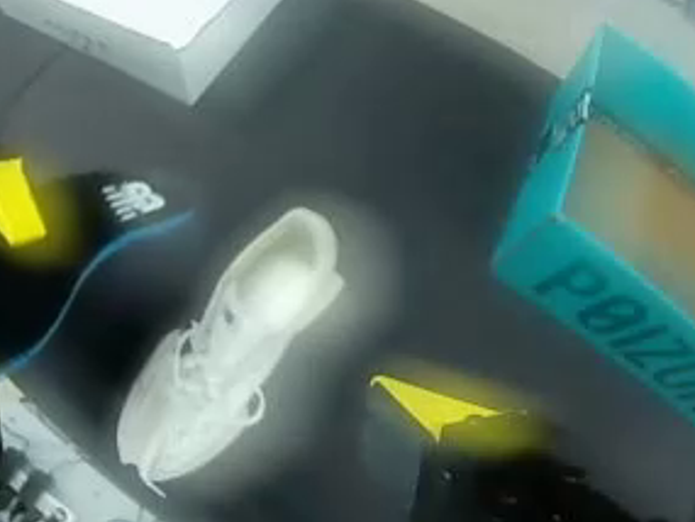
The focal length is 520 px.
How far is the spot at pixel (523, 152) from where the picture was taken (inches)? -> 24.2
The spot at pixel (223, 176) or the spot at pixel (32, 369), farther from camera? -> spot at pixel (223, 176)
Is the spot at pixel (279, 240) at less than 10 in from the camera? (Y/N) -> N.
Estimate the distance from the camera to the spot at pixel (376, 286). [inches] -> 21.3
